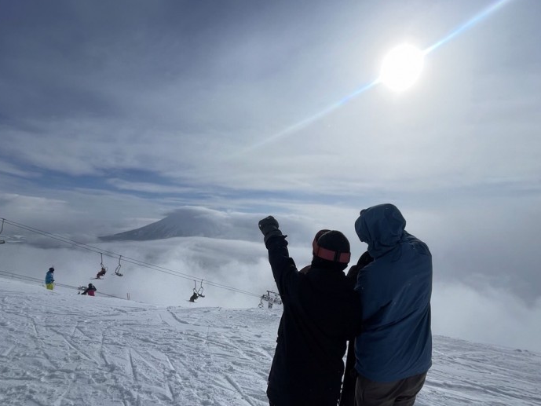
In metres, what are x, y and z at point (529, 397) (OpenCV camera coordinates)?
(4.06, 3.07, 5.25)

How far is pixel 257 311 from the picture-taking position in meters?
10.8

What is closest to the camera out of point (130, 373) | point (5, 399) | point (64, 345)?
point (5, 399)

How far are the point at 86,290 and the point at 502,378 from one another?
2120 centimetres

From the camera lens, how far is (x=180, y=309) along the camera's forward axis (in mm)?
10816

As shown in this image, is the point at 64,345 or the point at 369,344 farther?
the point at 64,345

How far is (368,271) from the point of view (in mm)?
2496

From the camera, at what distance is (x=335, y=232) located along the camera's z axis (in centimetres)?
255

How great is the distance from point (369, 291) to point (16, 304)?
32.2 ft

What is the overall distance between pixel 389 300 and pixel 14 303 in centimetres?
1005

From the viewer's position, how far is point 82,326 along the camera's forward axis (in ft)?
24.2

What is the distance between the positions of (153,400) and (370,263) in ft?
11.1

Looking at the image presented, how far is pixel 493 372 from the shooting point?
644cm

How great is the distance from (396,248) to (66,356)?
564 cm

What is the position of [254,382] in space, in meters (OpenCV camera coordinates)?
(-0.23, 2.72, 5.03)

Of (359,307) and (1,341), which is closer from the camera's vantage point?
(359,307)

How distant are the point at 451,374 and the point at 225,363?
403 centimetres

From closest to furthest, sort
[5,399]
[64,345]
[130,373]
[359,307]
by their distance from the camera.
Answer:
1. [359,307]
2. [5,399]
3. [130,373]
4. [64,345]

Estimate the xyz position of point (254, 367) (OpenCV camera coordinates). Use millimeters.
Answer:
(-272, 2820, 5696)

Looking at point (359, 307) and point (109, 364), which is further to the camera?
point (109, 364)

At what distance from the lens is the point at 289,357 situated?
8.10 ft

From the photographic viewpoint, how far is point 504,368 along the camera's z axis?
675 centimetres

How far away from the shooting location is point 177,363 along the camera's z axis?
566cm
